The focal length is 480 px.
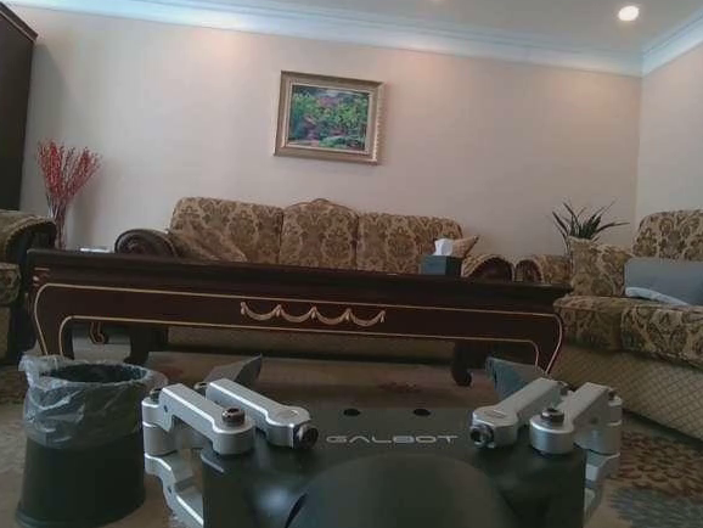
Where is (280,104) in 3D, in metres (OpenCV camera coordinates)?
(-0.537, -1.212, 3.586)

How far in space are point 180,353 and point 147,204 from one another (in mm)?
1413

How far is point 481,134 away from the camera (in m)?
3.738

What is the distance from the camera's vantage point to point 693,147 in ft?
10.942

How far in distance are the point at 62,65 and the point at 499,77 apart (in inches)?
130.30

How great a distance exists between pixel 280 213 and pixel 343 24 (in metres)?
1.589

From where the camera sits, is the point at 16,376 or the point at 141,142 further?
the point at 141,142

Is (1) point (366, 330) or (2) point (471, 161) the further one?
(2) point (471, 161)

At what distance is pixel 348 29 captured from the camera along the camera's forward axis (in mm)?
3654

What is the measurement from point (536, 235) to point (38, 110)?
3.848 metres

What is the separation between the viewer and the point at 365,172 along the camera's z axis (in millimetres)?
3649

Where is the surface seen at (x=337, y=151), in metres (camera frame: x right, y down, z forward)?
(-0.105, -0.858, 3.624)

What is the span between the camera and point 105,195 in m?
3.448

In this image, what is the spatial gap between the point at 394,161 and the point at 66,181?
2.367 metres

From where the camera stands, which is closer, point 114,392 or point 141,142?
point 114,392

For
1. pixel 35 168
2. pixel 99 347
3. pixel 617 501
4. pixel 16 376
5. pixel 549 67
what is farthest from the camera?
pixel 549 67

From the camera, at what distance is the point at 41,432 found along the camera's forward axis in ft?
2.804

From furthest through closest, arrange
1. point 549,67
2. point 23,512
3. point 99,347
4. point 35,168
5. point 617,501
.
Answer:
point 549,67 > point 35,168 > point 99,347 > point 617,501 > point 23,512

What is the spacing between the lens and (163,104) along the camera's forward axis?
138.11 inches

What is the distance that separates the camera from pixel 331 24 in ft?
11.941

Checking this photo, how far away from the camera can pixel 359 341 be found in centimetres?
263.2

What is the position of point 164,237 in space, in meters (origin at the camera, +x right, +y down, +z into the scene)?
(-1.042, -0.147, 2.658)

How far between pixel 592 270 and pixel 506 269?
19.48 inches
